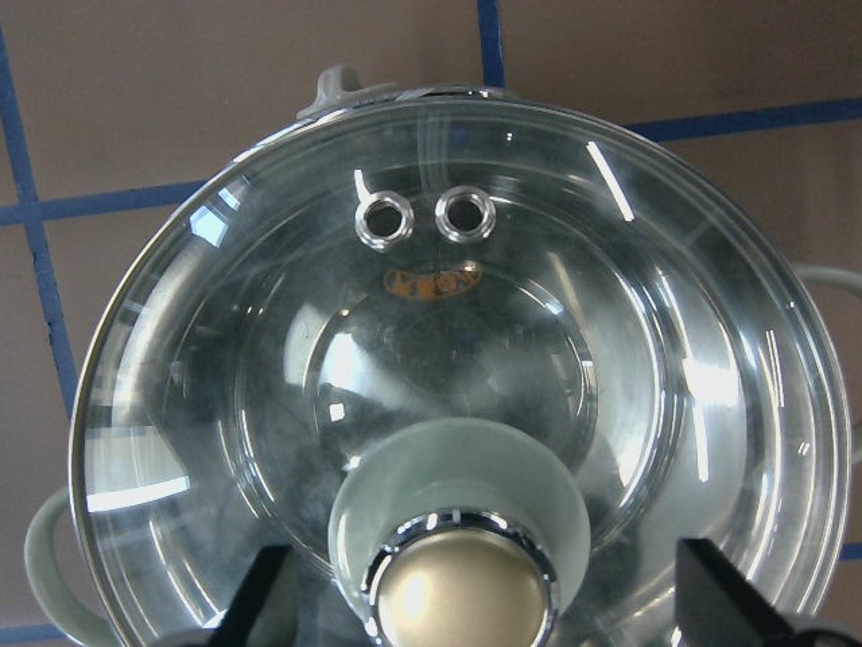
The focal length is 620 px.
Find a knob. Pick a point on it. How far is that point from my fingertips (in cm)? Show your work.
Where the fingertips would meet: at (481, 553), depth ≈ 16.0 cm
Knob: at (459, 593), depth ≈ 13.8 cm
Ahead = object depth - fingertip depth = 13.8 - 16.0 = -2.2 cm
Right of the fingertips ≈ -0.6 cm
Down from the fingertips ≈ 0.1 cm
Distance = sqrt(ahead^2 + right^2 + down^2) = sqrt((-2.2)^2 + (-0.6)^2 + 0.1^2) = 2.3 cm
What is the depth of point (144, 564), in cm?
20.2
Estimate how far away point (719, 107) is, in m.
0.302
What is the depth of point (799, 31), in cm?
29.5
